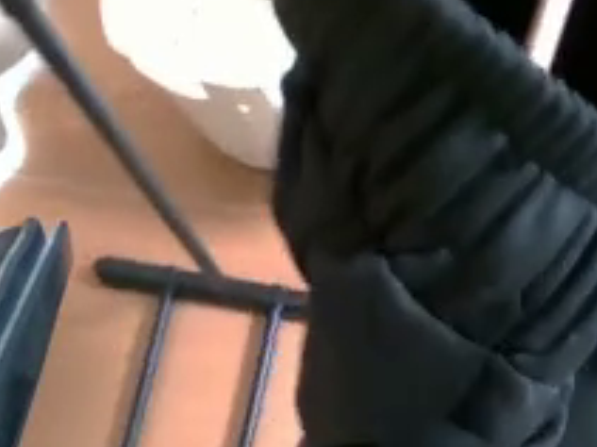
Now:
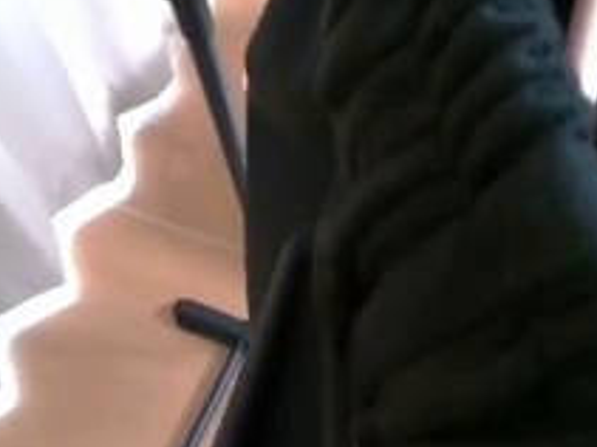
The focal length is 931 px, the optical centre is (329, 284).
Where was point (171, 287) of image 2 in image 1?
[87, 247]
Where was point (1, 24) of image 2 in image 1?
out of view
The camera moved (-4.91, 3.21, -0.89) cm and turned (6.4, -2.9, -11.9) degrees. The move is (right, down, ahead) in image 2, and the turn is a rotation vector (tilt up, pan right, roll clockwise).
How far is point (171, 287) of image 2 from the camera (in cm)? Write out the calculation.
In image 1: (87, 247)
Lens distortion: small
Without the rotation = (87, 247) rotated by (-6.4, 2.9, 11.9) degrees = (139, 307)
Disparity in x = 139 - 171 = -32 px
Pixels from centre = 139 - 329 = -190 px
Depth = (focal length * move right - pixels from centre * move ahead) / disparity = (931 * (-4.91) - (-190) * (-0.89)) / (-32) = (-4571.21 - 169.1) / (-32) = -4740.31 / (-32) = 148.1 cm
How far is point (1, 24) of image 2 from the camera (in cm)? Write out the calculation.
In image 1: out of view, so can't triangulate
Estimated depth ≈ 117.1 cm
